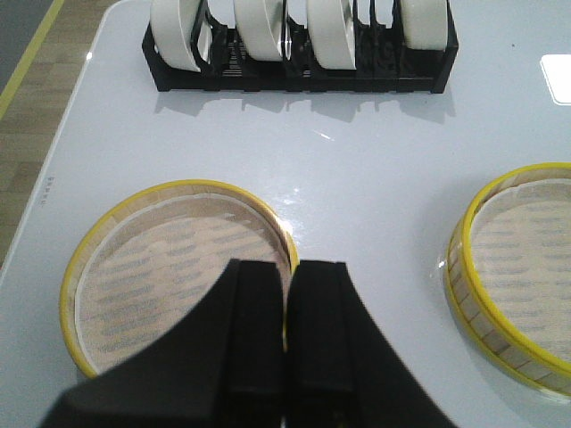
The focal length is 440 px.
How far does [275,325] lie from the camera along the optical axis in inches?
3.48

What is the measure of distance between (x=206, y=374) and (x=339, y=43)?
53.3 centimetres

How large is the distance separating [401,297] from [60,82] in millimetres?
1846

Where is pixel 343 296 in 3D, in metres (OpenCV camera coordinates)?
(0.013, 0.023, 0.099)

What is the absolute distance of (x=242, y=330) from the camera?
0.283 ft

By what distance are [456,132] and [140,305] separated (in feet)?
1.418

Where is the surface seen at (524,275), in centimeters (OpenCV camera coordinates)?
(23.0, 7.8, 42.7)

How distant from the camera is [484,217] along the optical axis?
0.457 metres

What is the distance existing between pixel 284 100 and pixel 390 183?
19.3 cm

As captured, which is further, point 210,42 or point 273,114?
point 210,42

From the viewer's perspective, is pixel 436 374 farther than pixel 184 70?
No

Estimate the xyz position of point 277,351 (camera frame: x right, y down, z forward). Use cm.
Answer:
(-0.2, 2.9, 8.1)

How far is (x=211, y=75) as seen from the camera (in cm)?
60.9

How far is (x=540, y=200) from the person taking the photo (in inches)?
18.52

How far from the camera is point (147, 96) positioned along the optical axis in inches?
24.57

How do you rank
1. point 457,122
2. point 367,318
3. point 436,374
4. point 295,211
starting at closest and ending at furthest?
point 367,318 < point 436,374 < point 295,211 < point 457,122

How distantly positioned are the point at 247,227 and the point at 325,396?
15.96 inches

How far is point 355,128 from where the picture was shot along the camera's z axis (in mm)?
580

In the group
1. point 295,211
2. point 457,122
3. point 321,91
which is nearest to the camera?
point 295,211

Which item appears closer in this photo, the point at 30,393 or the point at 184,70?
the point at 30,393

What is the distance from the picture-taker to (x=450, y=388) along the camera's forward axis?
405mm

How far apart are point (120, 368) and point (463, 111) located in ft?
1.961

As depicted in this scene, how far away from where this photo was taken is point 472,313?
0.407 m
